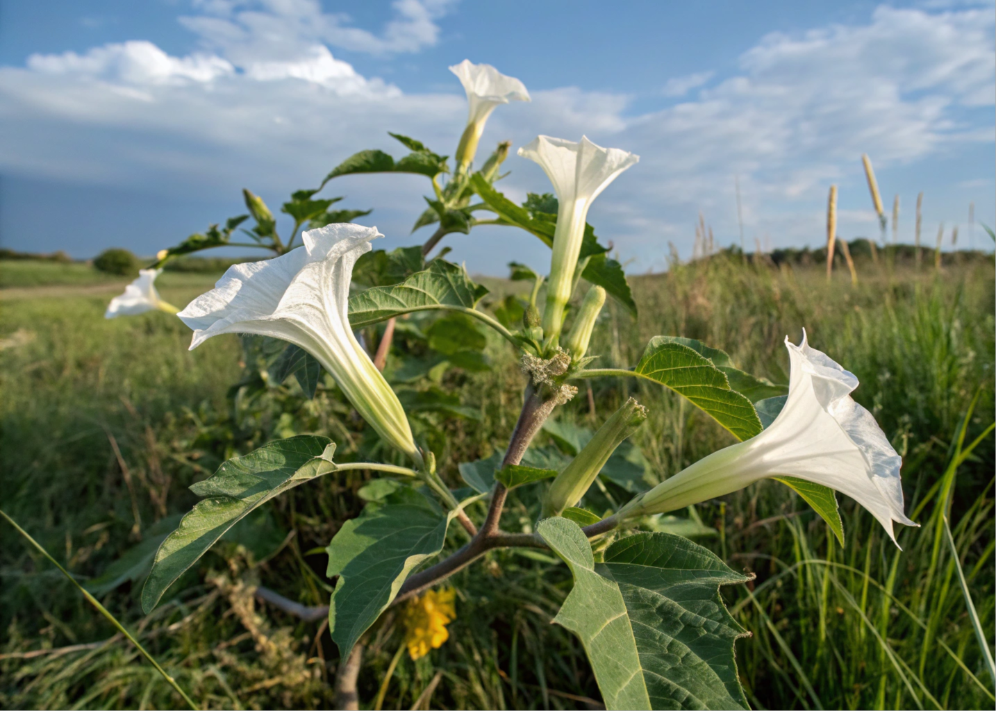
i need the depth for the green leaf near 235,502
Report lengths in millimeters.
326 mm

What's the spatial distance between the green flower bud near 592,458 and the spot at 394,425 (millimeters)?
115 mm

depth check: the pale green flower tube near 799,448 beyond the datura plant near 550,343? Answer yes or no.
No

